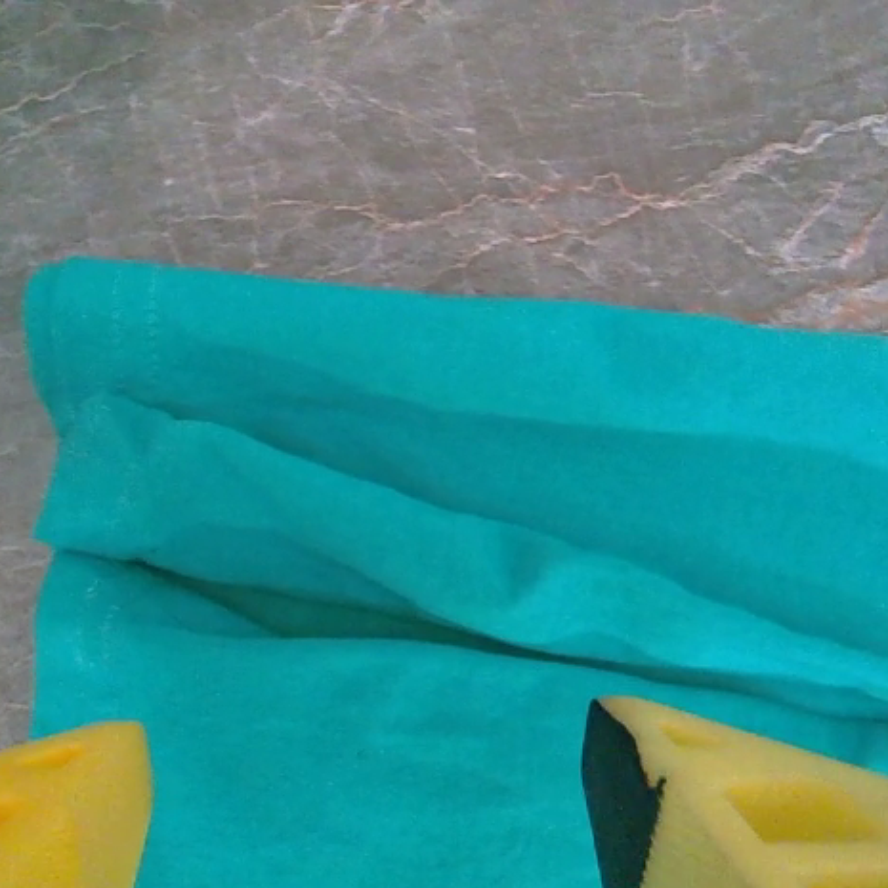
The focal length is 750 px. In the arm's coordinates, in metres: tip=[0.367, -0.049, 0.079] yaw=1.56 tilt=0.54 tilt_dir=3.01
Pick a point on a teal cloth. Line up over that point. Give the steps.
Teal cloth: at (367, 529)
Where the gripper would land: (349, 659)
Error right in the picture: about 0.004 m
Error up in the picture: about 0.025 m
Picture right, in the arm's axes = (cos(yaw), sin(yaw)) = (cos(1.56), sin(1.56)) = (0.011, 1.000)
Picture up, in the arm's axes = (-sin(yaw), cos(yaw)) = (-1.000, 0.011)
Move = error right * picture right + error up * picture up = 0.004 * (0.011, 1.000) + 0.025 * (-1.000, 0.011) = (-0.025, 0.004) m
New position = tip + move = (0.367, -0.049) + (-0.025, 0.004) = (0.342, -0.045) m
Length of the move = sqrt((-0.025)^2 + 0.004^2) = 0.025 m
Lined up before moving (within 0.02 m)? 0.025 >= 0.02, so no
